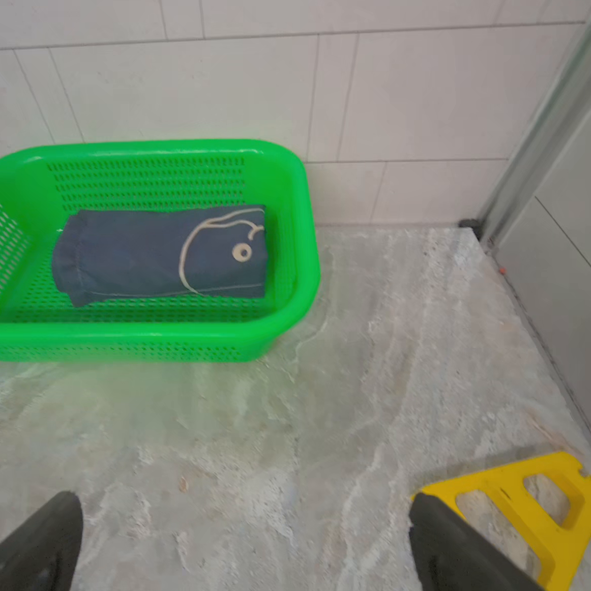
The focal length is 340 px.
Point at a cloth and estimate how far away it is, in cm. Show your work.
Position in the image: (122, 253)
Edge pixels: (52, 260), (266, 249)
Apparent span = √((266 - 52)² + (260 - 249)²) = 214 px
True span ≈ 23.4 cm
Distance = focal length × true span / apparent span = 340 × 23.4 / 214 = 37.2 cm
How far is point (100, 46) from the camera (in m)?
0.356
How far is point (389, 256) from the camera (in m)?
0.422
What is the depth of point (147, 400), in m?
0.329
